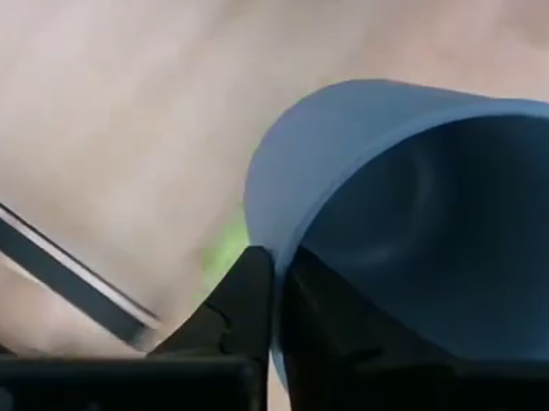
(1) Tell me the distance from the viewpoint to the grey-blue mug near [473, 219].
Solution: Roughly 16.9 centimetres
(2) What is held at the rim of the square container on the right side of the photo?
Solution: The container is round, not square.
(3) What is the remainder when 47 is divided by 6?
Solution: The remainder is 5.
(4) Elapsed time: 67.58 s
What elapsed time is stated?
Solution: 67.58 s
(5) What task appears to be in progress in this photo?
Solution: A gripper appears to be grasping a container by its rim in order to move it.
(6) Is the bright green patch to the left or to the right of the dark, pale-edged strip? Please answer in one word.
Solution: Right
